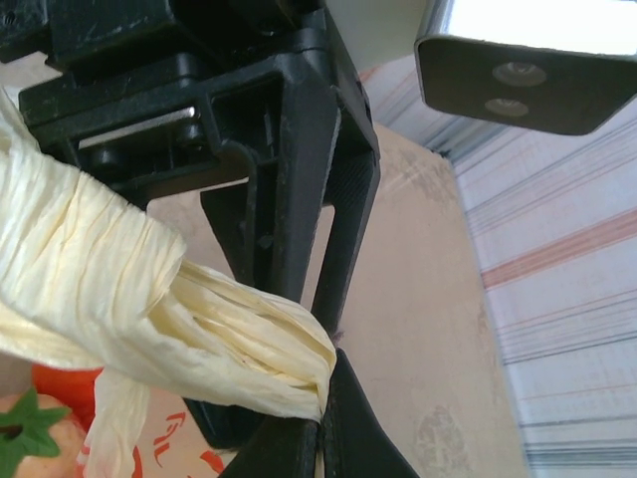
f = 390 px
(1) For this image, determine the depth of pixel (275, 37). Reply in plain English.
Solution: Its depth is about 3.5 in.
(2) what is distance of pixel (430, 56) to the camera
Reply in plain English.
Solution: I'd say 3.1 in.
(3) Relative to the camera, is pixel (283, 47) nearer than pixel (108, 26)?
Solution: no
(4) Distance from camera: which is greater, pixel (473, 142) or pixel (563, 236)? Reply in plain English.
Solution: The more distant is pixel (473, 142).
